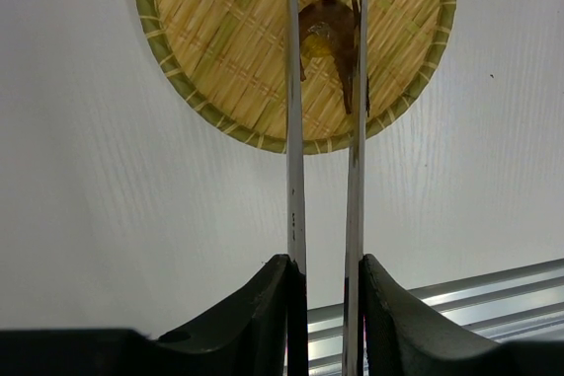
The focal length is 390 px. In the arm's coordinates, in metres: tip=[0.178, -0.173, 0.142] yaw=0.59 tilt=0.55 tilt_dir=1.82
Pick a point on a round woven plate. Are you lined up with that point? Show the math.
Round woven plate: at (213, 30)
Going straight down, the gripper lands at: (289, 178)
Gap right in the image ≈ -0.041 m
Gap up in the image ≈ 0.092 m
Image right, in the arm's axes = (cos(yaw), sin(yaw)) = (cos(0.59), sin(0.59)) = (0.831, 0.556)
Image up, in the arm's axes = (-sin(yaw), cos(yaw)) = (-0.556, 0.831)
Move = gap right × image right + gap up × image up = -0.041 × (0.831, 0.556) + 0.092 × (-0.556, 0.831) = (-0.085, 0.054) m
New position = tip + move = (0.178, -0.173) + (-0.085, 0.054) = (0.093, -0.119) m
Length of the move = √((-0.085)² + 0.054²) = 0.101 m
Lined up (within 0.02 m)? 0.101 ≥ 0.02, so no
